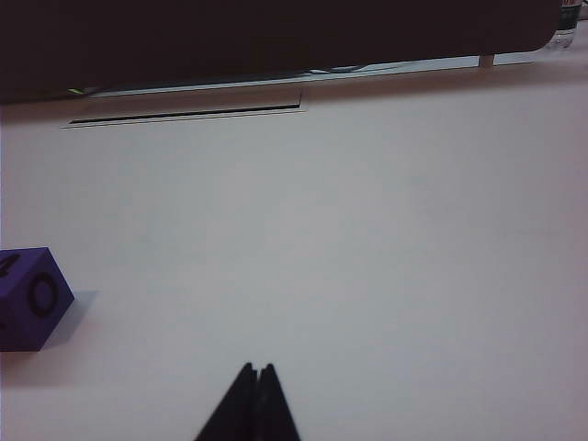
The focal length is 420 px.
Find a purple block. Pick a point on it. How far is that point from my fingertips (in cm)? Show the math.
Where the fingertips would meet: pixel (260, 381), depth: about 9.6 cm
Purple block: pixel (28, 299), depth: about 27.7 cm
Ahead = object depth - fingertip depth = 27.7 - 9.6 = 18.1 cm
Right of the fingertips: about -16.9 cm
Down from the fingertips: about 1.6 cm
Distance = sqrt(ahead^2 + right^2 + down^2) = sqrt(18.1^2 + (-16.9)^2 + 1.6^2) = 24.8 cm
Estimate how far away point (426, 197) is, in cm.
39.5
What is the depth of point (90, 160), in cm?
54.3
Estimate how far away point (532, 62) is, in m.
0.711
